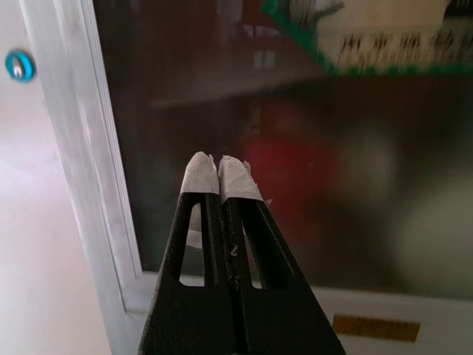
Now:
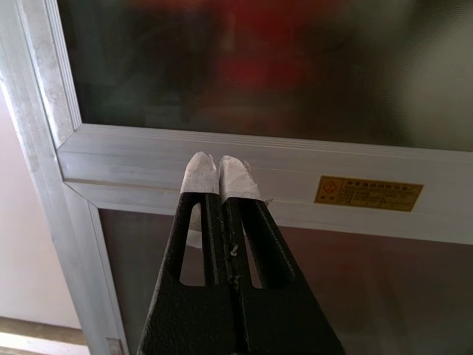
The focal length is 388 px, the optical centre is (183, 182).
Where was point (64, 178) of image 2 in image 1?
[125, 310]
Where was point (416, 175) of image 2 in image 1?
[416, 315]
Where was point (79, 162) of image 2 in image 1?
[138, 299]
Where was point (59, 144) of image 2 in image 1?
[123, 286]
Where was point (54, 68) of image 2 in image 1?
[123, 236]
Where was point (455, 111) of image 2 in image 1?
[434, 270]
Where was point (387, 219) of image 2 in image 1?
[395, 348]
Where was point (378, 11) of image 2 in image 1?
[362, 207]
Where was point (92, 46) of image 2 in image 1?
[152, 223]
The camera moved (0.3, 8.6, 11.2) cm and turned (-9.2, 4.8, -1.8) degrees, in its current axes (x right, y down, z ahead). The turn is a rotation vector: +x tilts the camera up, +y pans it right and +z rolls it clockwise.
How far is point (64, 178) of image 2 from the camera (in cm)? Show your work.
Same point in image 1: (125, 310)
Lens distortion: small
Corrected for the turn = (125, 310) rotated by (9.2, -4.8, 1.8) degrees = (91, 243)
Disparity in y = 243 - 178 = 65 px
Pixels from centre = 243 - 182 = 61 px
Depth = (focal length × move down - pixels from centre × move ahead) / disparity = (388 × 8.6 - 61 × 11.2) / 65 = (3336.8 - 683.2) / 65 = 2653.6 / 65 = 40.8 cm
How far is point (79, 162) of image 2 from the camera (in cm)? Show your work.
Same point in image 1: (138, 299)
Lens distortion: small
Corrected for the turn = (138, 299) rotated by (9.2, -4.8, 1.8) degrees = (104, 233)
Disparity in y = 233 - 162 = 71 px
Pixels from centre = 233 - 182 = 51 px
Depth = (focal length × move down - pixels from centre × move ahead) / disparity = (388 × 8.6 - 51 × 11.2) / 71 = (3336.8 - 571.2) / 71 = 2765.6 / 71 = 39.0 cm
